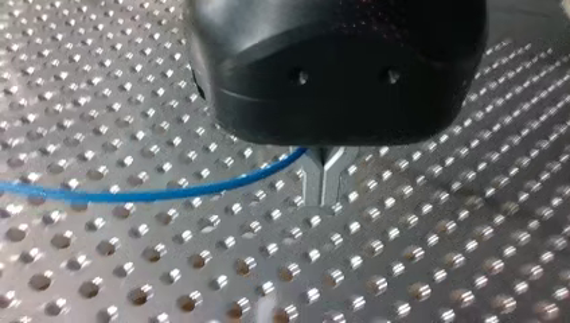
**Looking at this photo, is the spot at (487, 97) or the spot at (362, 154) farther from where the picture was taken?**
The spot at (487, 97) sits farther back.

**Could you estimate how far the spot at (281, 72) is from the camera, in centimeters?**
Around 7.8 cm.

**Check whether the distance from the camera to the spot at (537, 269) is below 40 cm. Answer yes or no.**
yes

